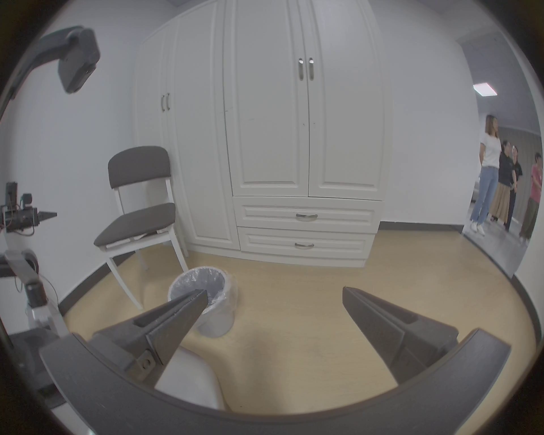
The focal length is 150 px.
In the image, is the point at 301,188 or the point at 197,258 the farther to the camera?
the point at 197,258

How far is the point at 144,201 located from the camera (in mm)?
952

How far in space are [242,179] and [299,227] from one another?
38.7cm

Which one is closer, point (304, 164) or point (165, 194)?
point (304, 164)

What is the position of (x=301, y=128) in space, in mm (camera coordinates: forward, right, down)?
(581, 132, -397)

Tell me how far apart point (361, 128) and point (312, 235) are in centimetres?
58.3

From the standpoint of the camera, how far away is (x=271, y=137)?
62.5cm

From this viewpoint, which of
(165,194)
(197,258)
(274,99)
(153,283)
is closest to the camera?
(274,99)

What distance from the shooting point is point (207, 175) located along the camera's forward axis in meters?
0.762

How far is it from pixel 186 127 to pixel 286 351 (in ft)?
3.828

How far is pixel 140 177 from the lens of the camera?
656 mm

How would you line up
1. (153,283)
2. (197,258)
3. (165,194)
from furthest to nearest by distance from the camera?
(197,258) → (165,194) → (153,283)

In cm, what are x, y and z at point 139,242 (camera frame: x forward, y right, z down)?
(48.3, -55.8, 10.2)

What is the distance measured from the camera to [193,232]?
96.6 cm

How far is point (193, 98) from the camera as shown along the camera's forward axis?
59.1 centimetres

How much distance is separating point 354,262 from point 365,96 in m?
0.884

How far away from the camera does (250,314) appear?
1.979ft

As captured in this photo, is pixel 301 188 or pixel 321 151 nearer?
pixel 321 151

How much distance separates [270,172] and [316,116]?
13.02 inches

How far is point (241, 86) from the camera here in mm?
542

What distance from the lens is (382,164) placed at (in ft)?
1.838

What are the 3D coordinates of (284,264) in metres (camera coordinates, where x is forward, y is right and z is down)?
(0.916, 0.084, 0.300)

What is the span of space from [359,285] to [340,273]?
138 millimetres
